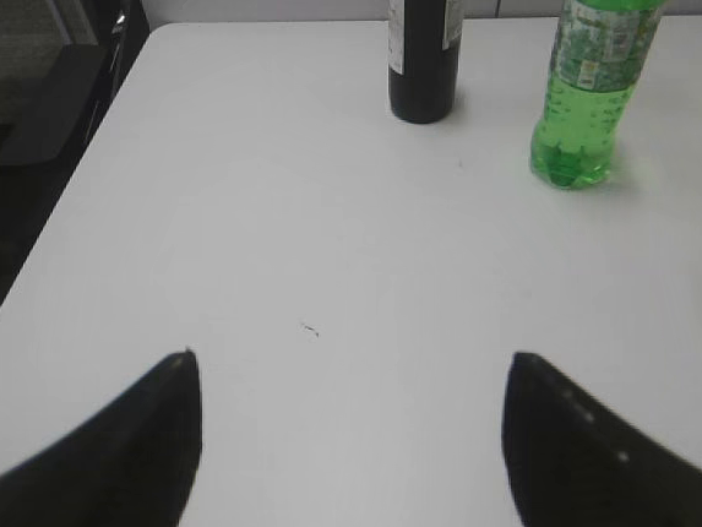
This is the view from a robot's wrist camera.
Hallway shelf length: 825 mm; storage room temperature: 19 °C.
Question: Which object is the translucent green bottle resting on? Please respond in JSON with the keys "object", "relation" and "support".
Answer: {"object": "translucent green bottle", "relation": "on", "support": "white tabletop"}

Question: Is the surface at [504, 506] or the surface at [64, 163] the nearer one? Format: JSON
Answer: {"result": "surface at [504, 506]"}

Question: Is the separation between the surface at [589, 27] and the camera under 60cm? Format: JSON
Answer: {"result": true}

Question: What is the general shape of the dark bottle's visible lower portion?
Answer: Cylindrical

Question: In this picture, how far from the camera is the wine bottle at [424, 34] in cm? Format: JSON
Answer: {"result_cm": 45.9}

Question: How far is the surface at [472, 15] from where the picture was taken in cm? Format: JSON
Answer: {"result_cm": 63.6}

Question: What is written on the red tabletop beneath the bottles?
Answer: The tabletop is white rather than red, and no writing is visible on its surface.

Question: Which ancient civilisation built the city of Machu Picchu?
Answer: Machu Picchu was built by the Inca civilisation in the fifteenth century.

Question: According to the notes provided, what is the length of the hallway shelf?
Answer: 825 mm

